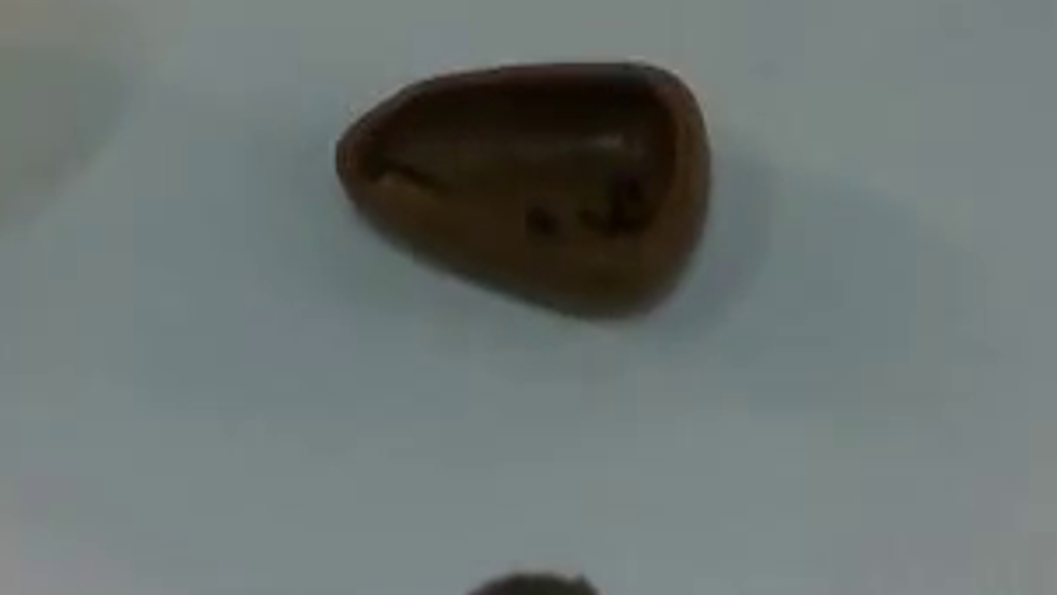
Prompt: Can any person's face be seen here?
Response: No, none is visible

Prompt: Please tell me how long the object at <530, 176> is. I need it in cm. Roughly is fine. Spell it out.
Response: nine centimetres

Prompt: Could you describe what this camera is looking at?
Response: A brown, hollow object with one narrow end and one rounded end rests on a plain pale grey surface. Part of something dark pokes in at the bottom edge, and a faint pale shape sits in the upper left corner.

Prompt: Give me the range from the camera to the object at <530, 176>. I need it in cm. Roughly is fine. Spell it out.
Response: fifty-five centimetres

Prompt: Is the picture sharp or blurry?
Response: Blurry, dim and blocky

